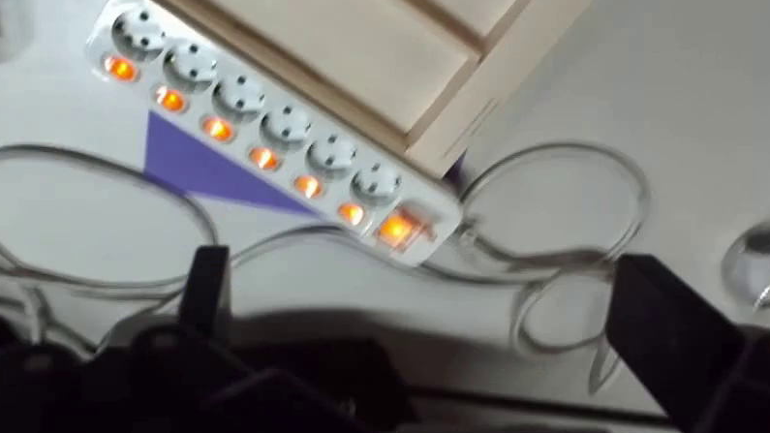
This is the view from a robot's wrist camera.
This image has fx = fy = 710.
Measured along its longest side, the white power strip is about 310 millimeters.
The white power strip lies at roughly 536 millimeters from the camera.
